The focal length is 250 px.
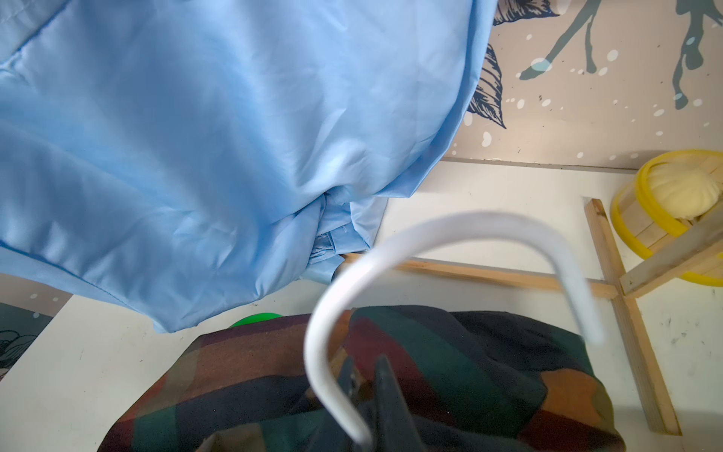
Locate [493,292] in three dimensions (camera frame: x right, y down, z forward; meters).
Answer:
(0.183, 0.090, 0.356)

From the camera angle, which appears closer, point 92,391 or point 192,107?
point 192,107

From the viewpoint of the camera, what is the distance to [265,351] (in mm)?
218

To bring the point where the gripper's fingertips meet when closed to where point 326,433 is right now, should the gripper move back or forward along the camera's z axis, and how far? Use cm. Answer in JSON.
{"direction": "back", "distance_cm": 3.4}

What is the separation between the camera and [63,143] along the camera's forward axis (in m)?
0.148

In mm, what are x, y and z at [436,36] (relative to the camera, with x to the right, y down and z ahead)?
(58, -138, 200)

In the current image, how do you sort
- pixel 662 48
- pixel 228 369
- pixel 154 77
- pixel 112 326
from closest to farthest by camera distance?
pixel 154 77, pixel 228 369, pixel 662 48, pixel 112 326

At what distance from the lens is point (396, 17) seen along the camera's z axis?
7.08 inches

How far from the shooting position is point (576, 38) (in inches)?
14.25

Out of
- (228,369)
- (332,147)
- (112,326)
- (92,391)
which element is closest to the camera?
(228,369)

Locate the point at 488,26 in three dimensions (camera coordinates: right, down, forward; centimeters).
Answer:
(10.2, -14.9, 20.5)

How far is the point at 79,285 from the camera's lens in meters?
0.180

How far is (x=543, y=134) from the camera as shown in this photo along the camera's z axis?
467 mm

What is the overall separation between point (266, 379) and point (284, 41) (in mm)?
234

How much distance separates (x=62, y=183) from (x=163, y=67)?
92 mm

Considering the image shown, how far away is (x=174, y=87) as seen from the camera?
6.71 inches

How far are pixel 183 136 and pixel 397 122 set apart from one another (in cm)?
18.1

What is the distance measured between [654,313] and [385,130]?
393 mm

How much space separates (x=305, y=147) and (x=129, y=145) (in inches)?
5.08

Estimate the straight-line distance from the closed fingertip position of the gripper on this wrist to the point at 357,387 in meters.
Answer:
0.085

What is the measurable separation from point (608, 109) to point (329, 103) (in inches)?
18.66

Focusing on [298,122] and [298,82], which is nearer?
[298,82]

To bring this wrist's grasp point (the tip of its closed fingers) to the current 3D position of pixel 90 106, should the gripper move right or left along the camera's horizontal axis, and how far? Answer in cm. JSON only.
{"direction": "left", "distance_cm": 14.8}

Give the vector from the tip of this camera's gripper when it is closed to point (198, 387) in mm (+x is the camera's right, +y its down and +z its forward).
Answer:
(-133, 72, 107)

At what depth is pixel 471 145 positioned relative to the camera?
1.693ft

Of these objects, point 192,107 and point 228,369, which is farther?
point 228,369

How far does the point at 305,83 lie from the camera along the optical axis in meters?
0.206
